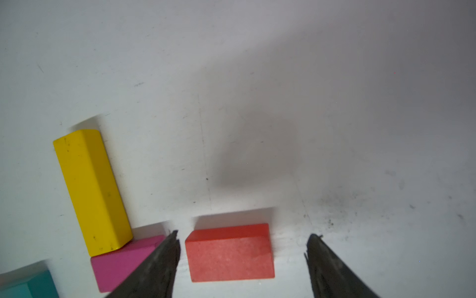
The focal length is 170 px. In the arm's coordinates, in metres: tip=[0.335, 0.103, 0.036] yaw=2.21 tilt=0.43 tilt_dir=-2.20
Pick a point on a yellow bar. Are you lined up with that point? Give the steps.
Yellow bar: pixel (91, 191)
Going straight down, the gripper lands at: (250, 218)
Offset right in the picture ~ -0.121 m
Offset up in the picture ~ 0.019 m
Picture right, in the arm's axes = (cos(yaw), sin(yaw)) = (cos(2.21), sin(2.21)) = (-0.597, 0.803)
Picture up, in the arm's axes = (-sin(yaw), cos(yaw)) = (-0.803, -0.597)
Move = offset right * picture right + offset up * picture up = -0.121 * (-0.597, 0.803) + 0.019 * (-0.803, -0.597) = (0.057, -0.109) m
Target = tip + move = (0.335, 0.103) + (0.057, -0.109) = (0.392, -0.006) m
Distance to move = sqrt(0.057**2 + (-0.109)**2) = 0.123 m
Lined up (within 0.02 m)? 0.123 >= 0.02, so no
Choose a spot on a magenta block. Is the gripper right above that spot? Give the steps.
Magenta block: pixel (123, 260)
Going straight down, the gripper lands at: (250, 218)
Offset right in the picture ~ -0.095 m
Offset up in the picture ~ -0.031 m
Picture right, in the arm's axes = (cos(yaw), sin(yaw)) = (cos(2.21), sin(2.21)) = (-0.597, 0.803)
Picture up, in the arm's axes = (-sin(yaw), cos(yaw)) = (-0.803, -0.597)
Move = offset right * picture right + offset up * picture up = -0.095 * (-0.597, 0.803) + (-0.031) * (-0.803, -0.597) = (0.082, -0.058) m
Target = tip + move = (0.335, 0.103) + (0.082, -0.058) = (0.417, 0.045) m
Distance to move = sqrt(0.082**2 + (-0.058)**2) = 0.100 m
Lined up (within 0.02 m)? 0.100 >= 0.02, so no
